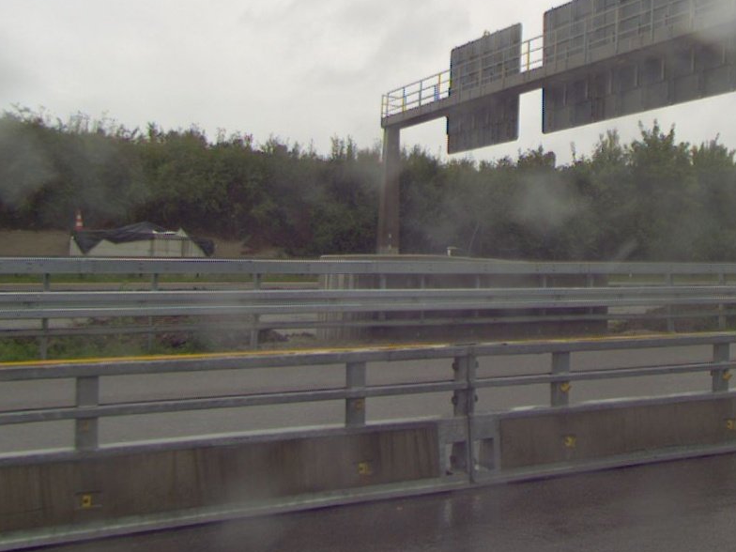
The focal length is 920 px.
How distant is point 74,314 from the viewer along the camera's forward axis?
39.8ft

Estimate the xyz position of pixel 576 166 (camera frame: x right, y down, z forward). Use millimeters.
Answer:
(11461, -5770, 49718)

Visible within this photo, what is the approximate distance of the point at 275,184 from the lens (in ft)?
136

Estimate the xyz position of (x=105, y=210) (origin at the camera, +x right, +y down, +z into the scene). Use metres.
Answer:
(-10.71, -2.60, 38.63)

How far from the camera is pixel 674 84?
26594 mm

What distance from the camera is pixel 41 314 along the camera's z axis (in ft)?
38.7

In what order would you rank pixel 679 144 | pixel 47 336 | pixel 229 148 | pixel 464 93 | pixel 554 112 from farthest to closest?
1. pixel 679 144
2. pixel 229 148
3. pixel 464 93
4. pixel 554 112
5. pixel 47 336

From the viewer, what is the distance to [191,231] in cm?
3722

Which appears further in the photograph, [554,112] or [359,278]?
[554,112]

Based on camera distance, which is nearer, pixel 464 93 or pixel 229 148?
pixel 464 93

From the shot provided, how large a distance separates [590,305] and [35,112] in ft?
96.2

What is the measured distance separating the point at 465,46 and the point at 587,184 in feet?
56.0

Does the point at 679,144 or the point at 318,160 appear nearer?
the point at 318,160

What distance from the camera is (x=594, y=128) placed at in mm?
51755

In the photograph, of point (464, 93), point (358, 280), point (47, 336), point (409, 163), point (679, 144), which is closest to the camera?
point (47, 336)

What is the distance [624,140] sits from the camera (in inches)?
2050

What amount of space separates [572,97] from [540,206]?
1490 cm

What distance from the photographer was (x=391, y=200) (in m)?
41.0

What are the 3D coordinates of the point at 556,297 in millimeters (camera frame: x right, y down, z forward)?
(3190, 340, 15449)

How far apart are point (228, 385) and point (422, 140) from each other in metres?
38.8

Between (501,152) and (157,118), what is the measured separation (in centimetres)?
1966

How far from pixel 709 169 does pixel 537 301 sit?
136ft

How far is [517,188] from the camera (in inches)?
1772
